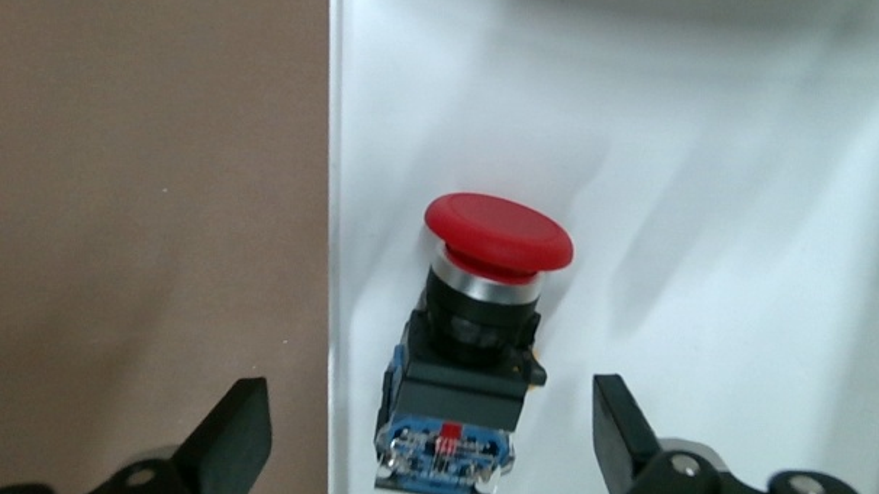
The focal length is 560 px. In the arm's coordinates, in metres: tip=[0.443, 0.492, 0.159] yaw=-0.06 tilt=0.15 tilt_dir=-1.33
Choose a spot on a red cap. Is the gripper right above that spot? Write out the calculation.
Red cap: at (498, 239)
Spot straight below the gripper: (430, 387)
Offset right in the image ~ 0.019 m
Offset up in the image ~ 0.045 m
Image right, in the arm's axes = (cos(yaw), sin(yaw)) = (cos(-0.06), sin(-0.06)) = (0.998, -0.060)
Image up, in the arm's axes = (-sin(yaw), cos(yaw)) = (0.060, 0.998)
Move = offset right * image right + offset up * image up = 0.019 * (0.998, -0.060) + 0.045 * (0.060, 0.998) = (0.022, 0.044) m
New position = tip + move = (0.443, 0.492) + (0.022, 0.044) = (0.465, 0.536) m
Length of the move = sqrt(0.022**2 + 0.044**2) = 0.049 m
Lined up (within 0.02 m)? 0.049 >= 0.02, so no
